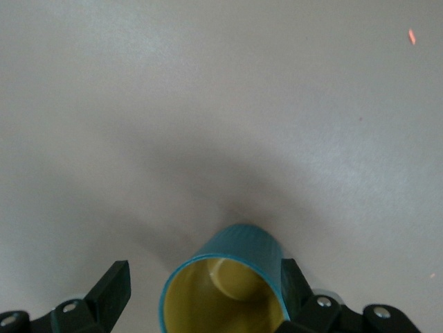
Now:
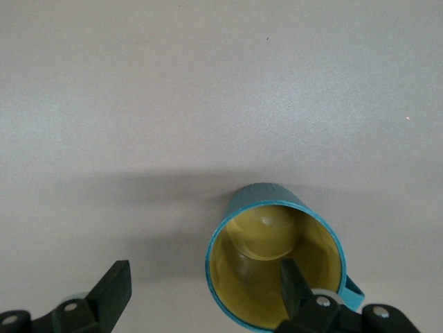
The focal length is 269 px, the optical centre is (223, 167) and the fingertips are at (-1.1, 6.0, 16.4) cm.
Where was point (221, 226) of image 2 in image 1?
[204, 256]
